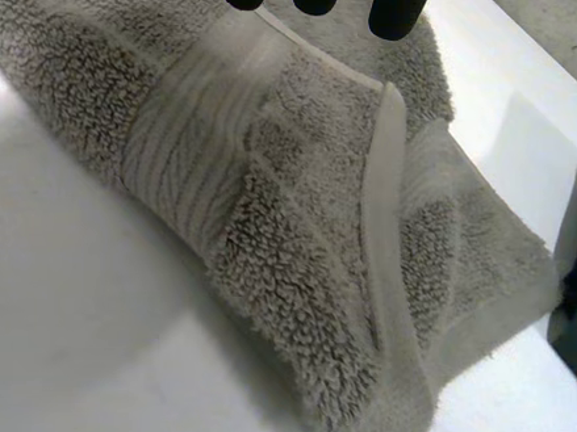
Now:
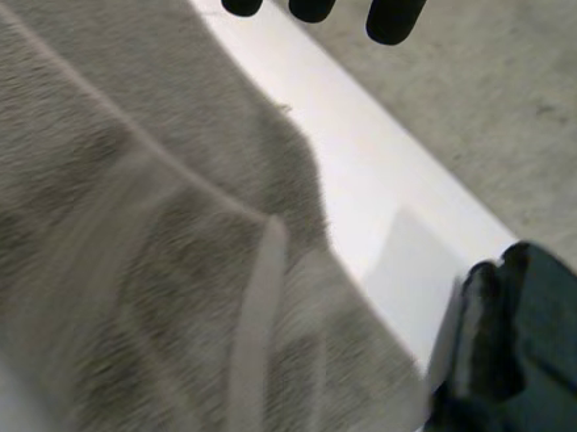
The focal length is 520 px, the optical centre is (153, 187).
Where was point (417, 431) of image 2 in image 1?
[545, 316]
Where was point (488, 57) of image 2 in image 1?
out of view
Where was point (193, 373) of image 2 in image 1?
[328, 225]
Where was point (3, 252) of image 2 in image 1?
[125, 84]
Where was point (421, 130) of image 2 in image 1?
[531, 18]
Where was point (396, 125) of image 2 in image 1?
[503, 12]
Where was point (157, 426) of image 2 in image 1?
[310, 260]
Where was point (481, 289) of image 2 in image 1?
out of view
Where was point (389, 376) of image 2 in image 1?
[518, 256]
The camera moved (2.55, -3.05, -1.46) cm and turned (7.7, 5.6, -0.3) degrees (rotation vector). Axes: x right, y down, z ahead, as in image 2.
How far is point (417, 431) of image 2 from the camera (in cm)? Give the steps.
In image 1: (545, 316)
Lens distortion: too large to triangulate
Depth by eye ≈ 25.7 cm
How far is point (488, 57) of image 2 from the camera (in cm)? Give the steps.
In image 1: out of view, so can't triangulate
Depth by eye ≈ 52.1 cm
